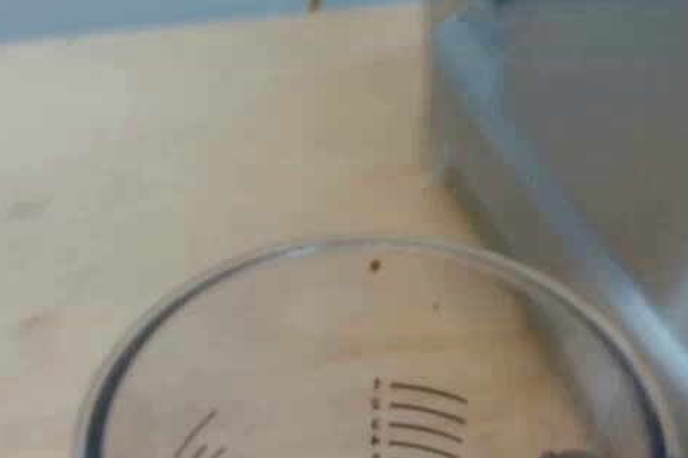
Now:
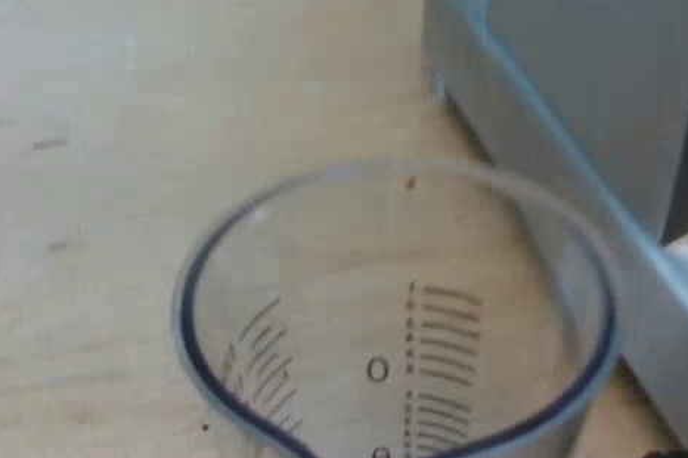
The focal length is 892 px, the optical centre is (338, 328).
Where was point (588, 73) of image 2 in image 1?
[617, 168]
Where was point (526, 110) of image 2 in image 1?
[543, 198]
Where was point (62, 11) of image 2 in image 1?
[48, 64]
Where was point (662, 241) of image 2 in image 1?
out of view
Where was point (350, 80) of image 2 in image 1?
[349, 150]
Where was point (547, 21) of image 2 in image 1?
[570, 108]
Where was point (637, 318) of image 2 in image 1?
[669, 438]
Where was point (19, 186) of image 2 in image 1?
out of view
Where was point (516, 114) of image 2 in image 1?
[531, 201]
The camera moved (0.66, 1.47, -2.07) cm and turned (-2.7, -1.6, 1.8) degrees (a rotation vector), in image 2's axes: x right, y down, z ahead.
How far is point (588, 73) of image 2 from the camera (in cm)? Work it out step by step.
Match in image 1: (617, 168)
Lens distortion: small
Without the rotation = (617, 168) rotated by (2.7, 1.6, -1.8) degrees = (642, 113)
Shift in x = 642 - 588 = 54 px
Pixels from centre = 642 - 338 = 304 px
Depth = (focal length * move right - pixels from centre * move ahead) / shift = (892 * 0.66 - 304 * (-2.07)) / 54 = (588.72 - (-629.28)) / 54 = 1218 / 54 = 22.6 cm
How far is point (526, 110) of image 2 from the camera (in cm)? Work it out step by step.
Match in image 1: (543, 198)
Lens distortion: small
Without the rotation = (543, 198) rotated by (2.7, 1.6, -1.8) degrees = (566, 147)
Shift in x = 566 - 526 = 40 px
Pixels from centre = 566 - 338 = 228 px
Depth = (focal length * move right - pixels from centre * move ahead) / shift = (892 * 0.66 - 228 * (-2.07)) / 40 = (588.72 - (-471.96)) / 40 = 1060.68 / 40 = 26.5 cm
